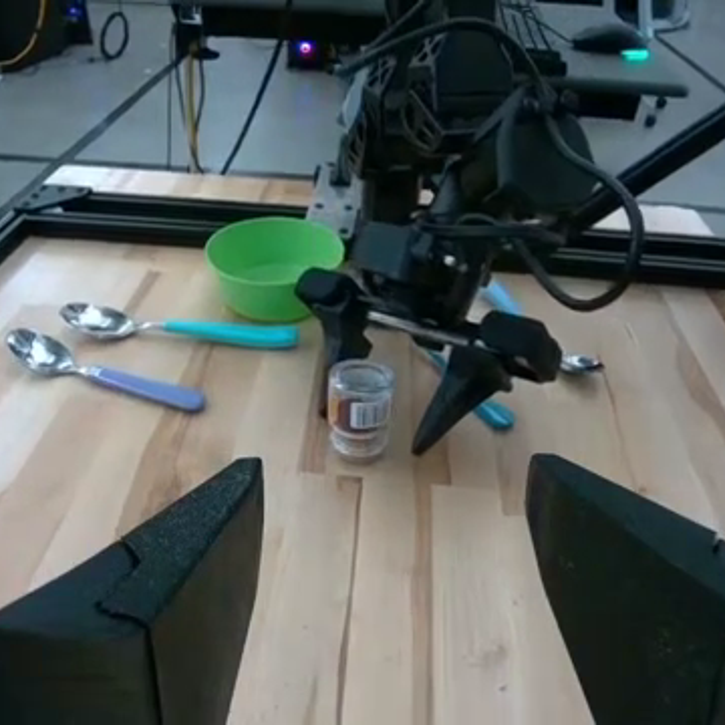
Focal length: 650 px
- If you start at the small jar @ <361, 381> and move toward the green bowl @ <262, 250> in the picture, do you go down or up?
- up
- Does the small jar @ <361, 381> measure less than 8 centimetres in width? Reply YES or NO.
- YES
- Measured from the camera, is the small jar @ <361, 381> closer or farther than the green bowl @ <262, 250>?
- closer
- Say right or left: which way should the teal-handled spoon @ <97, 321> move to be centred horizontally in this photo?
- right
